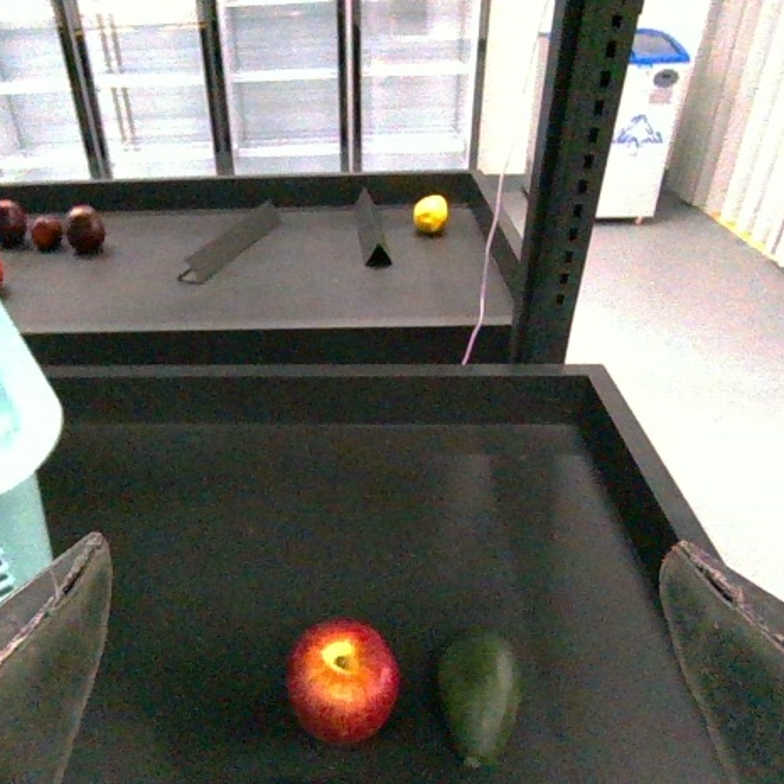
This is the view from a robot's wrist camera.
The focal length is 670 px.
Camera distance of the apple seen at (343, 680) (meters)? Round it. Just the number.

0.46

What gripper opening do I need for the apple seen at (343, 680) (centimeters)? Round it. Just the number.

8

